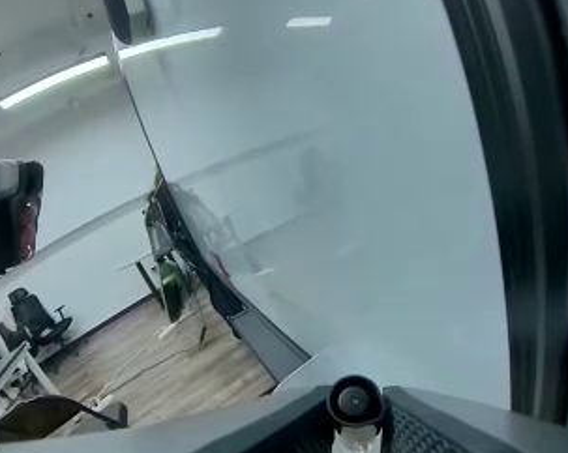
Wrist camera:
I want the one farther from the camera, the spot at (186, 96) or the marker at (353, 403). The spot at (186, 96)
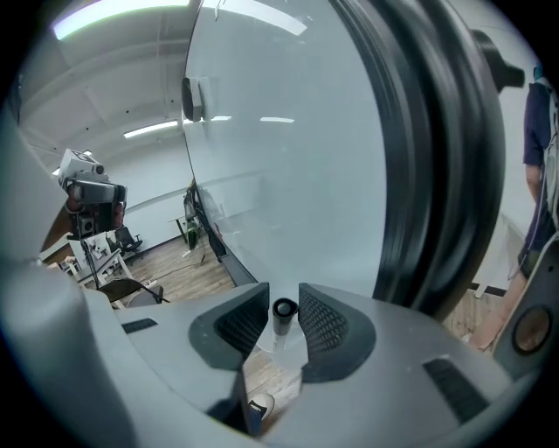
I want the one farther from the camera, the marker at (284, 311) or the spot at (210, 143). The spot at (210, 143)
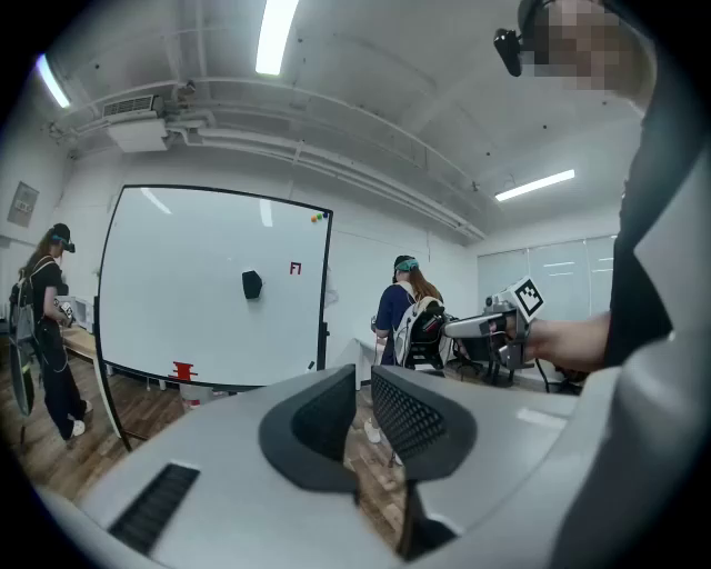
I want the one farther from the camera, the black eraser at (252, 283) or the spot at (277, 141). The spot at (277, 141)
